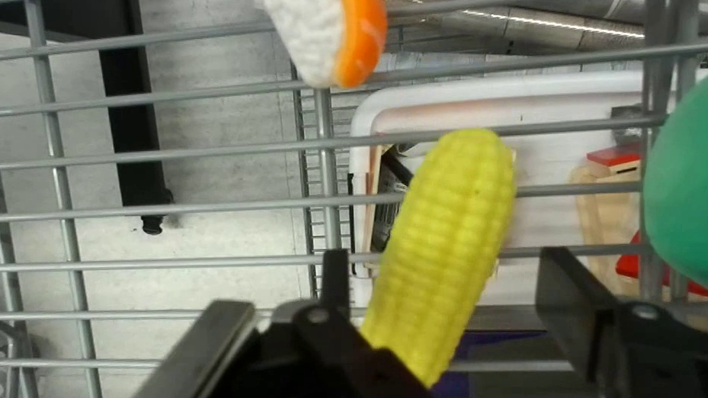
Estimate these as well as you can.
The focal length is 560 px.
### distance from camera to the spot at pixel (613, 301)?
5 in.

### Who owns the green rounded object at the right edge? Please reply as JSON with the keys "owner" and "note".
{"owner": null, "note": "The photo doesn't show who owns the green object, so I can't tell."}

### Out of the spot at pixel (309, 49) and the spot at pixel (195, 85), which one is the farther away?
The spot at pixel (195, 85).

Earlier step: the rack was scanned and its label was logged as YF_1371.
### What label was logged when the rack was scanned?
The rack's label was logged as YF_1371.

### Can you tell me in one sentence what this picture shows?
A toy-like yellow corn cob sits between the dark jaws of a gripper above a grey wire rack, with an orange-and-white item and a green rounded object nearby and a white bin visible below.

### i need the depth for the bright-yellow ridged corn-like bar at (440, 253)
6 in.

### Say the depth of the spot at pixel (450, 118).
23 in.

